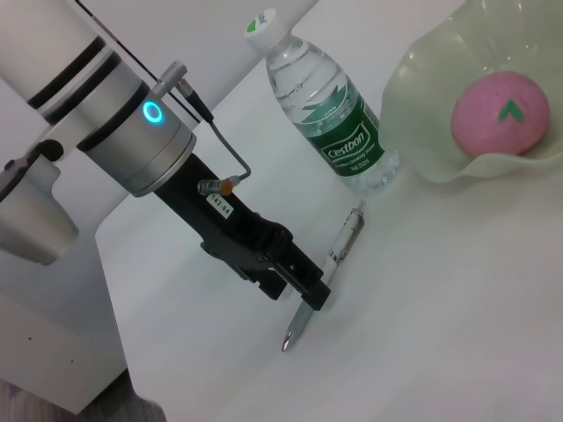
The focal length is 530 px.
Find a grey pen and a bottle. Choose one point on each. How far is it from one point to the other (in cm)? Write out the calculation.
Grey pen: at (353, 228), depth ≈ 45.6 cm
Bottle: at (318, 96), depth ≈ 42.1 cm
Offset across the image ≈ 11.0 cm
Depth offset = 45.6 - 42.1 = 3.5 cm
Distance = sqrt(offset across the image^2 + depth offset^2) = sqrt(11.0^2 + 3.5^2) = 11.5 cm
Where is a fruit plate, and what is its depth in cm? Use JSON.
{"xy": [491, 35], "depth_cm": 46.7}
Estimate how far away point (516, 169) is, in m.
0.398
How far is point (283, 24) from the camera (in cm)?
40.0
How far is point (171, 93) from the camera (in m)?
0.829
